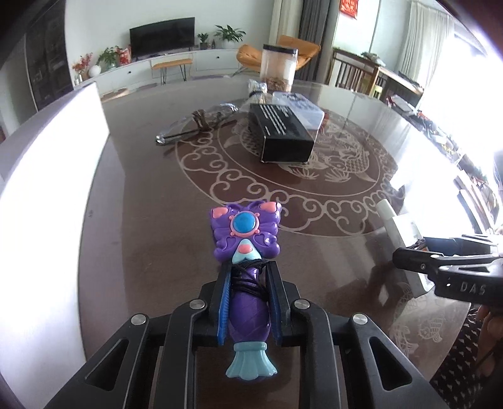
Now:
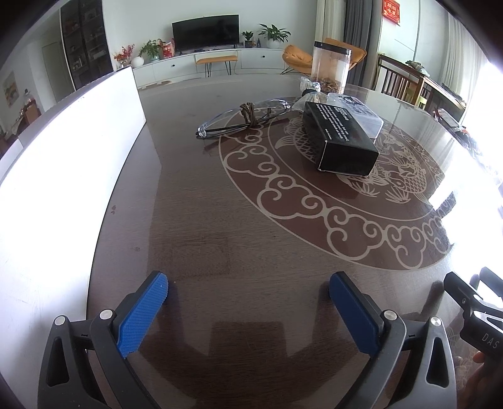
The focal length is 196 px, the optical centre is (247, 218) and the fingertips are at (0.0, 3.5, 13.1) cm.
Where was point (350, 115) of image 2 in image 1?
[291, 112]
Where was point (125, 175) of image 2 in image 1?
[96, 185]
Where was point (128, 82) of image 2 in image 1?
[93, 100]
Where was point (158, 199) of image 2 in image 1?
[126, 204]
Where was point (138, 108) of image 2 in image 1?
[102, 123]
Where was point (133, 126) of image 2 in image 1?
[98, 140]
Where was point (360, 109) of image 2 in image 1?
[302, 105]
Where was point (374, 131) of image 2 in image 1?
[315, 123]
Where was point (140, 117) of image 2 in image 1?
[104, 130]
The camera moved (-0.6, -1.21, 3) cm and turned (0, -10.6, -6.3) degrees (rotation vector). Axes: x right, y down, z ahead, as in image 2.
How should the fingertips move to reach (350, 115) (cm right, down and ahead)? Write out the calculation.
Match in image 1: (291, 112)
Lens distortion: too large to triangulate
Depth by eye: about 17.5 cm
Right of the camera: about 11.7 cm
Down from the camera: about -11.6 cm
Offset = (right, down, depth) - fingertips = (11.7, -11.6, 17.5) - (0.0, 3.5, 13.1) = (11.7, -15.1, 4.4) cm
Would closing now pinch that exact spot? no
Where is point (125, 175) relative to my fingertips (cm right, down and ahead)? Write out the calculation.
Match in image 1: (96, 185)
Lens distortion: too large to triangulate
Depth by eye: about 17.3 cm
Right of the camera: about -12.7 cm
Down from the camera: about -4.5 cm
Offset = (right, down, depth) - fingertips = (-12.7, -4.5, 17.3) - (0.0, 3.5, 13.1) = (-12.7, -8.0, 4.2) cm
Would closing now pinch that exact spot? no
